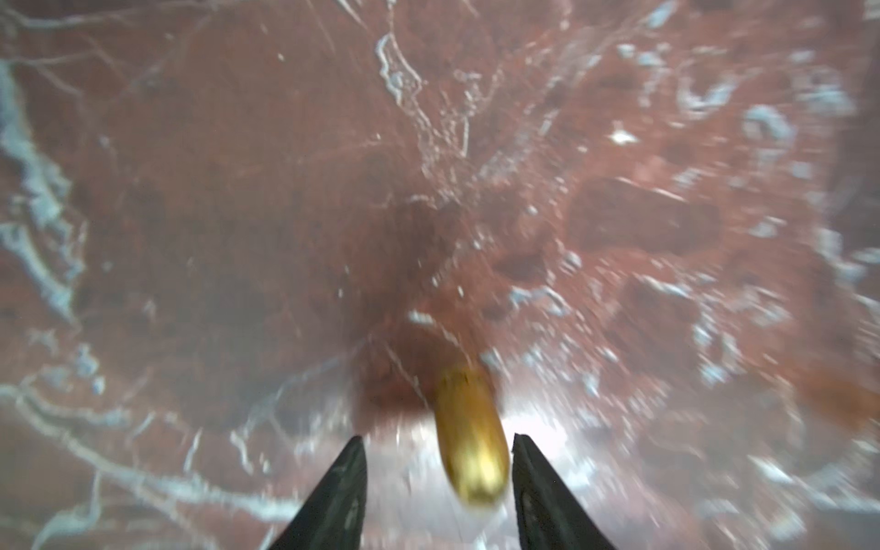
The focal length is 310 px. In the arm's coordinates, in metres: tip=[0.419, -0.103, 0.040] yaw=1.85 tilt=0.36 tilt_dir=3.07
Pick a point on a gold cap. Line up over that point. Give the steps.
Gold cap: pixel (469, 437)
Spot straight below the gripper: (435, 425)
Error right in the picture ≈ 0.005 m
Error up in the picture ≈ 0.015 m, after correcting for the viewing angle (in raw pixels, the point is below the landing spot)
Picture right, in the arm's axes = (cos(yaw), sin(yaw)) = (cos(1.85), sin(1.85)) = (-0.276, 0.961)
Picture up, in the arm's axes = (-sin(yaw), cos(yaw)) = (-0.961, -0.276)
Move = error right × picture right + error up × picture up = 0.005 × (-0.276, 0.961) + 0.015 × (-0.961, -0.276) = (-0.016, 0.001) m
Goal = tip + move = (0.419, -0.103) + (-0.016, 0.001) = (0.403, -0.102) m
Distance to move = √((-0.016)² + 0.001²) = 0.016 m
Lined up before the move (within 0.02 m)? 0.016 < 0.02, so yes
